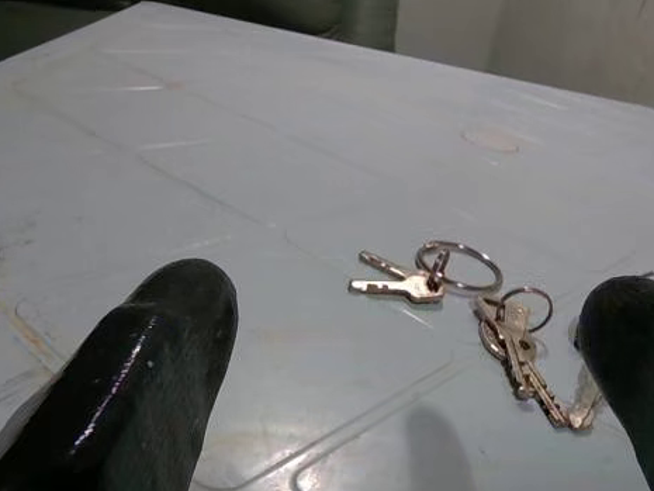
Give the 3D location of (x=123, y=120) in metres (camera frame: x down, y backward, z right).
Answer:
(-0.078, -0.363, -0.127)

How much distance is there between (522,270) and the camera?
0.27 m

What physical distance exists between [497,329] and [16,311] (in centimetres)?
17.3

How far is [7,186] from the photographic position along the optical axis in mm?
264

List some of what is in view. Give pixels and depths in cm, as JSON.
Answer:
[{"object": "keys", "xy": [457, 269], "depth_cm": 26.3}]

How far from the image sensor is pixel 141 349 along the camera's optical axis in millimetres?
70

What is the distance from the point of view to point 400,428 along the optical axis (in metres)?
0.17

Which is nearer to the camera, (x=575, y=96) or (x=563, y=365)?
(x=563, y=365)

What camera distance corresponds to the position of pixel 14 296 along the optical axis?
19.9 centimetres

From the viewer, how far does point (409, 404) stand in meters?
0.18

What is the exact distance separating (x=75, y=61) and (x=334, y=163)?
251 millimetres

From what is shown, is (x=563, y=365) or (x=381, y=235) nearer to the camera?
(x=563, y=365)

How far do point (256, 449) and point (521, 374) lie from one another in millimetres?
100

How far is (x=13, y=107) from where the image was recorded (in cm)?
35.2

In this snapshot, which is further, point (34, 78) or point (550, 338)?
point (34, 78)

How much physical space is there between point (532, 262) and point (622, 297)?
20.1 cm

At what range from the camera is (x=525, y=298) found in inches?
9.81

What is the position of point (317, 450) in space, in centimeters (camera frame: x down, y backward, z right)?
(5.8, -16.1, -0.3)
